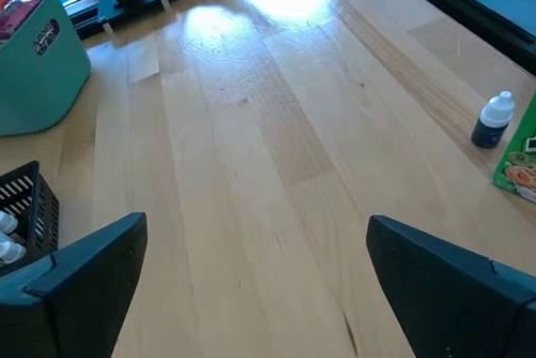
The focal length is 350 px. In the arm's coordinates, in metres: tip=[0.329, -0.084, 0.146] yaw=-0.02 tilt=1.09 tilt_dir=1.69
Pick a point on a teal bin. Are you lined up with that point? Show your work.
Teal bin: pixel (29, 79)
Going straight down, the gripper lands at: (306, 351)
Offset right in the image ≈ -0.280 m
Offset up in the image ≈ 0.303 m
Image right, in the arm's axes = (cos(yaw), sin(yaw)) = (cos(-0.02), sin(-0.02)) = (1.000, -0.020)
Image up, in the arm's axes = (-sin(yaw), cos(yaw)) = (0.020, 1.000)
Move = offset right · image right + offset up · image up = -0.280 · (1.000, -0.020) + 0.303 · (0.020, 1.000) = (-0.274, 0.309) m
New position = tip + move = (0.329, -0.084) + (-0.274, 0.309) = (0.055, 0.225) m
Length of the move = √((-0.274)² + 0.309²) = 0.413 m
Lined up (within 0.02 m)? 0.413 ≥ 0.02, so no
